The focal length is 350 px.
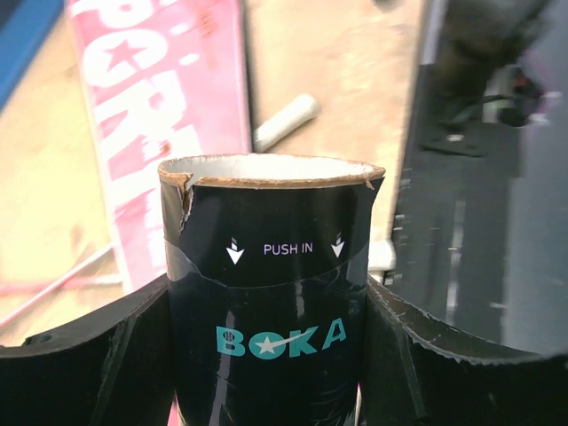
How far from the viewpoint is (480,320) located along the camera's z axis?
12.60 inches

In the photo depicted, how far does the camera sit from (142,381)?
0.299 feet

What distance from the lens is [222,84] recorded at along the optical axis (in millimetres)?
405

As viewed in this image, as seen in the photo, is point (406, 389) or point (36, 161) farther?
point (36, 161)

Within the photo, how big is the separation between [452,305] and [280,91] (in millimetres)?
314

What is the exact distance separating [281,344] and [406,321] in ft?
0.10

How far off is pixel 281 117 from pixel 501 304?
29.7 centimetres

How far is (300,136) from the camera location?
16.26 inches

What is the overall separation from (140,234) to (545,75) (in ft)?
1.66

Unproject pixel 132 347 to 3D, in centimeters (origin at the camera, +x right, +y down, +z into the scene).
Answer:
(-3.9, 3.3, 8.5)

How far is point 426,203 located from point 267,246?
32.7 centimetres

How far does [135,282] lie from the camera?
0.32m

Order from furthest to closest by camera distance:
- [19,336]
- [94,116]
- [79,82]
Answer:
[79,82], [94,116], [19,336]

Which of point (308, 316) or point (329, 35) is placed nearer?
point (308, 316)

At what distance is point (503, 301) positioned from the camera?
1.069 feet

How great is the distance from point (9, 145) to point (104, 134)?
0.14 m

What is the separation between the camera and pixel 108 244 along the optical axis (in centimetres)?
37.0

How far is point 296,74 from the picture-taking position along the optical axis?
448mm

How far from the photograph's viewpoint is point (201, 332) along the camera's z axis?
93 mm

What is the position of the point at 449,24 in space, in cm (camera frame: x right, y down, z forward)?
(15.2, -18.2, 32.5)

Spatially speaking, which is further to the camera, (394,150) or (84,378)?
(394,150)

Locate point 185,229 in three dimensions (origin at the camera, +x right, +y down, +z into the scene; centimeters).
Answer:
(-2.6, 0.3, 8.5)

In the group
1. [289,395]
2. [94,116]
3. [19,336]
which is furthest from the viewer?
[94,116]
